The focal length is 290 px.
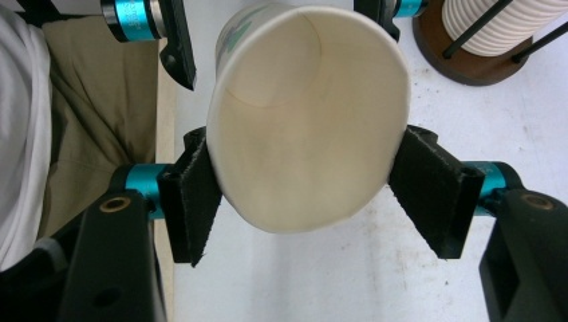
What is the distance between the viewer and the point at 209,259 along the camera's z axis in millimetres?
204

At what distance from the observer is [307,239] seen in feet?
0.70

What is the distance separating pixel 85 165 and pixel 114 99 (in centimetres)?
8.0

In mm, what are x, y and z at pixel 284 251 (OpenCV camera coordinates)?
(1, 66, 210)

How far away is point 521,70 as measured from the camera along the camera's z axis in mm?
266

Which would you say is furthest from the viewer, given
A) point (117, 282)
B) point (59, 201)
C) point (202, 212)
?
point (59, 201)

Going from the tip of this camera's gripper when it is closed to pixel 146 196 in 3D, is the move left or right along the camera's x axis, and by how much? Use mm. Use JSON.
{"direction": "left", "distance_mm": 44}

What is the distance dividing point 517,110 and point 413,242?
0.16 metres

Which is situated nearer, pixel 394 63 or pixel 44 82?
pixel 394 63

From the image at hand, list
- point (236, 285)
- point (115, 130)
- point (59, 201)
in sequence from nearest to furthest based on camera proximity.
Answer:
point (236, 285) → point (59, 201) → point (115, 130)

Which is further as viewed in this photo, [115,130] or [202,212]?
[115,130]

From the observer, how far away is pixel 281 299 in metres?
0.20

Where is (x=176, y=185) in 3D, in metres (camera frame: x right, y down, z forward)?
(-0.026, 0.006, 0.070)

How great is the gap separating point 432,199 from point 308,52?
0.08m

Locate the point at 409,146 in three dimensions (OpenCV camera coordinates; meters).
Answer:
(0.040, -0.004, 0.093)

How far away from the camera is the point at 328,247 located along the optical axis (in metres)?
0.21

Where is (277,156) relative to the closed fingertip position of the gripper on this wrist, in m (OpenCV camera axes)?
(-0.011, -0.008, 0.006)

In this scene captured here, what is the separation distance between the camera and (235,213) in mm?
212

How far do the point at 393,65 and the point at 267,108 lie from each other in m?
0.07

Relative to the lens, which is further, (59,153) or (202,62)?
(59,153)

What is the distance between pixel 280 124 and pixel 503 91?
23.9 centimetres

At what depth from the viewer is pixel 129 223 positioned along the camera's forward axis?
6.2 centimetres

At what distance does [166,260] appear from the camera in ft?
0.65

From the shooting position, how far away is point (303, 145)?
12.3cm

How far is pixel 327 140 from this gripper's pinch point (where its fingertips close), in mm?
19

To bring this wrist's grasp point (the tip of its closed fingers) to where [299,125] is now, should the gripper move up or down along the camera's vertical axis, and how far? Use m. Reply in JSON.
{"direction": "up", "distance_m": 0.022}

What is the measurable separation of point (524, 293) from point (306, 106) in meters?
0.10
